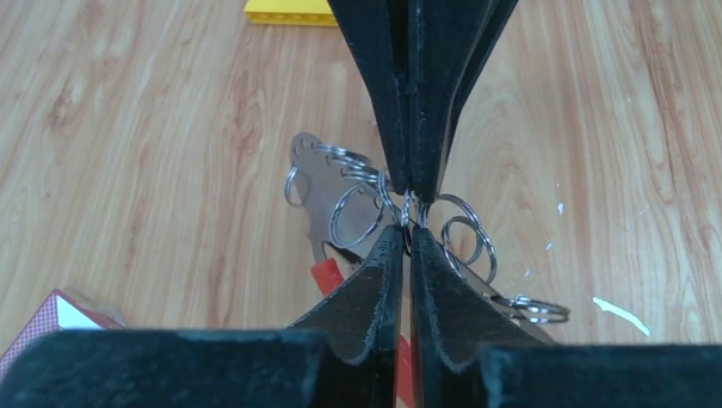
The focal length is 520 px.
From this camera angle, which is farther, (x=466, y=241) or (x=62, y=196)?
(x=62, y=196)

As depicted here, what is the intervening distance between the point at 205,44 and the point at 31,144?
17.3cm

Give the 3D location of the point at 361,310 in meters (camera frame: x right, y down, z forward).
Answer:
(0.000, 0.018, 0.088)

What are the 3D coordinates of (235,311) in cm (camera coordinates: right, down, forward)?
(-8.1, 7.0, 35.0)

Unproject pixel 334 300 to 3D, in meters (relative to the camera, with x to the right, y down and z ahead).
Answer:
(-0.004, 0.017, 0.094)

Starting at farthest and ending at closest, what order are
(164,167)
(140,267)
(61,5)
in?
1. (61,5)
2. (164,167)
3. (140,267)

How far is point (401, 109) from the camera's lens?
126mm

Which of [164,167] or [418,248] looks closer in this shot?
[418,248]

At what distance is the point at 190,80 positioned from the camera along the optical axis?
0.45m

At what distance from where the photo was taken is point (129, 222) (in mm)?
405

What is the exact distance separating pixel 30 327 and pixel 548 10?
42.5 centimetres

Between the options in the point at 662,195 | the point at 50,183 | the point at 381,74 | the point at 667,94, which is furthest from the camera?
the point at 50,183

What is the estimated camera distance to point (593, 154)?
31.9 cm

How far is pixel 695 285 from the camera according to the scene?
0.893 ft

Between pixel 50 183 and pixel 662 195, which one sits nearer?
pixel 662 195

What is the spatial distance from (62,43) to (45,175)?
151 millimetres

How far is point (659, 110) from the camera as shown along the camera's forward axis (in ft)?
1.04

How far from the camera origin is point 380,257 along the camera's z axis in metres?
0.12

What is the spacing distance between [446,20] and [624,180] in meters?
0.25

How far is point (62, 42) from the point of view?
51.9 cm

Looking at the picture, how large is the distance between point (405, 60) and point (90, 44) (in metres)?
0.48

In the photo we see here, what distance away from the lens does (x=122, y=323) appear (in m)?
0.37

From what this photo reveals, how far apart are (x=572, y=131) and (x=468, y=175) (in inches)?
2.96
